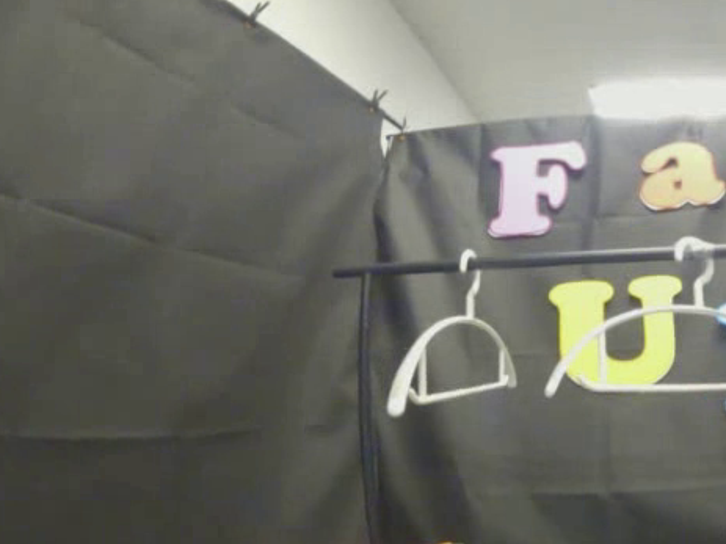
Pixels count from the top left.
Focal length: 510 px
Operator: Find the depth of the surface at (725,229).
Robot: Close to 1.030 m.
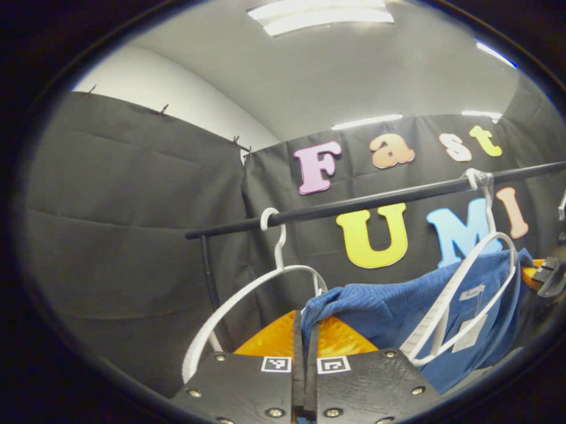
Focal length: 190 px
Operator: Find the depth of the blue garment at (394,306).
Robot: Close to 0.115 m.
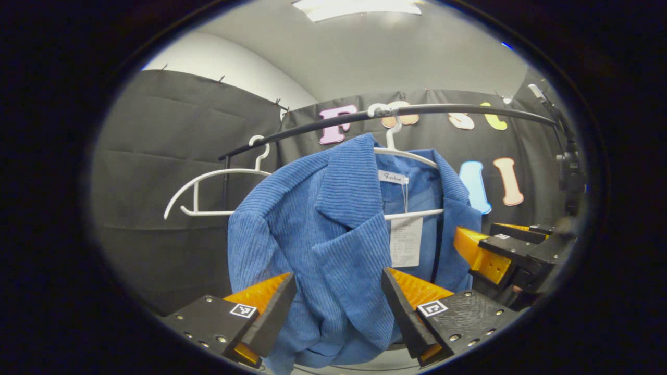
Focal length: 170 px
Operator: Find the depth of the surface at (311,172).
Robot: Close to 0.164 m.
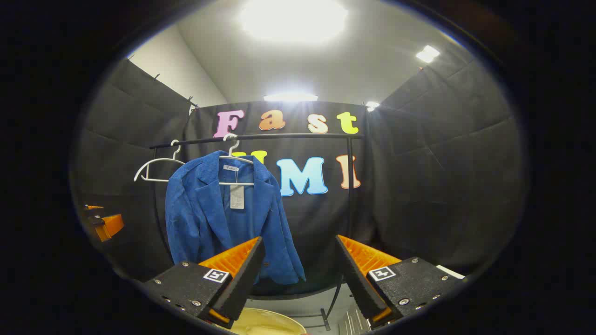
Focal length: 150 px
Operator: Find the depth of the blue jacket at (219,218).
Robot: Close to 0.376 m.
